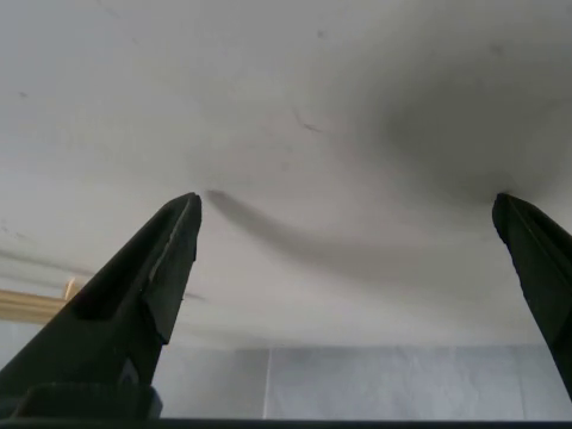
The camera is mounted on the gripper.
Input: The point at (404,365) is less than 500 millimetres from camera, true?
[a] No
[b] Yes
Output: a
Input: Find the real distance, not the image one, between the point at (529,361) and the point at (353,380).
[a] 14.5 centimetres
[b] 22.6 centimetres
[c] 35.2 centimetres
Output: c
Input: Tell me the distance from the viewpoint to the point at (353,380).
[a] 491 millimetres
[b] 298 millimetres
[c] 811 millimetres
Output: c
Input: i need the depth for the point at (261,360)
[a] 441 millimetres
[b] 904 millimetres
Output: b
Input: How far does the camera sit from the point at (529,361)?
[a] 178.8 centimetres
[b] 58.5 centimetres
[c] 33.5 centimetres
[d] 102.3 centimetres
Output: b
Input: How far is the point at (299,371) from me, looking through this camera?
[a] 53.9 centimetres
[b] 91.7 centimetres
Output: b
